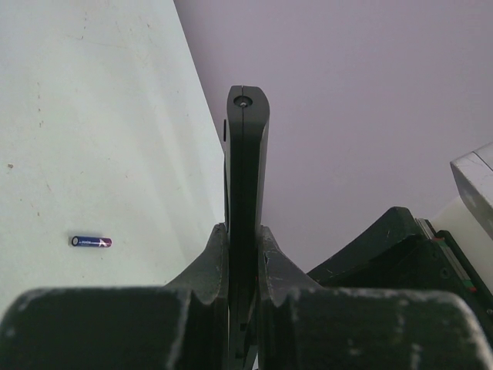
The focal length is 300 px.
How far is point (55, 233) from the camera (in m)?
0.278
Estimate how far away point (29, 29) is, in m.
0.308
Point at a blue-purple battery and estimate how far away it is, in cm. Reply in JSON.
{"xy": [78, 240], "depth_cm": 29.1}
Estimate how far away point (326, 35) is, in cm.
69.4
